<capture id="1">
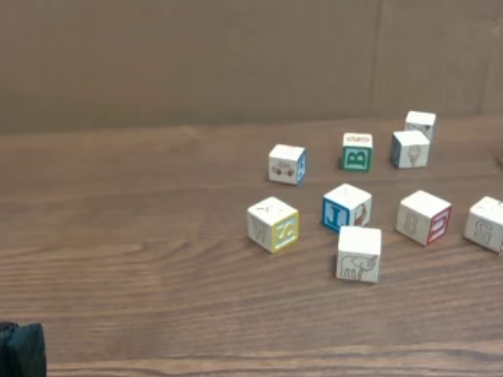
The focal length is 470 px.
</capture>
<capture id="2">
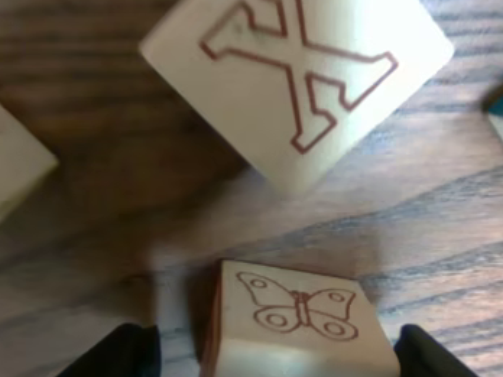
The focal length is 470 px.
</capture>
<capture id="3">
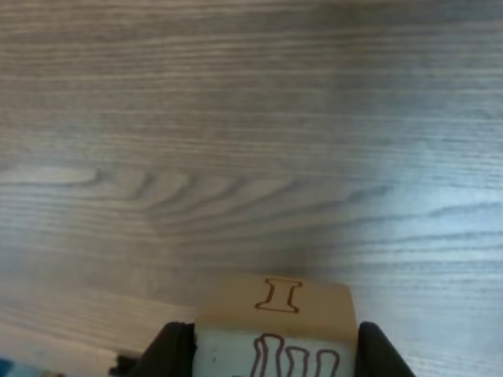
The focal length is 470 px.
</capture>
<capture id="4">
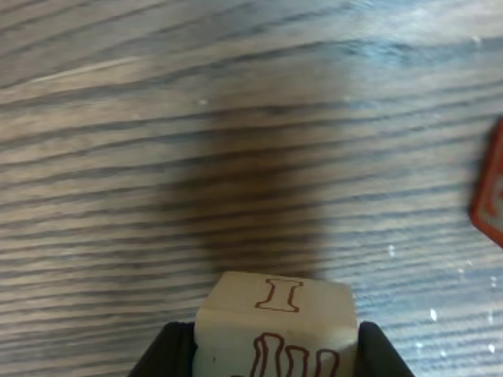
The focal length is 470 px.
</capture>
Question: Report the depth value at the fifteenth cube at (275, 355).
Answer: 3.3in

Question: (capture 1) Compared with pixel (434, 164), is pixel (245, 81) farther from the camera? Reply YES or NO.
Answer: YES

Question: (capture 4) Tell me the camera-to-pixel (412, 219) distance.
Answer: 5.0in

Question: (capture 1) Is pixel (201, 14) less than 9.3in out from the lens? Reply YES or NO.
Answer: NO

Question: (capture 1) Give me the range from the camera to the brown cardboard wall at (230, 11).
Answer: 22.3in

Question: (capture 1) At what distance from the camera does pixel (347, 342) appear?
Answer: 11.9in

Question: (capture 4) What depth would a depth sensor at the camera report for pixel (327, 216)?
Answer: 5.0in

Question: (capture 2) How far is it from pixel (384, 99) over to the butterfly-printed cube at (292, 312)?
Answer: 1.7in

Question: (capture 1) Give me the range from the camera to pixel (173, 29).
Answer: 22.9in

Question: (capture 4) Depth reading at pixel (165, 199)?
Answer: 5.2in

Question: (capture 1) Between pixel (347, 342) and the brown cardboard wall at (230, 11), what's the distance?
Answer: 16.5in

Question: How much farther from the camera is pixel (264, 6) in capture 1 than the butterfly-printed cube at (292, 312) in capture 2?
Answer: 18.7in

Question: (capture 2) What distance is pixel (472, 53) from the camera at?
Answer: 3.6in

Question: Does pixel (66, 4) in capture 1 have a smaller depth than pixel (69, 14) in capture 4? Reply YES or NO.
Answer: NO

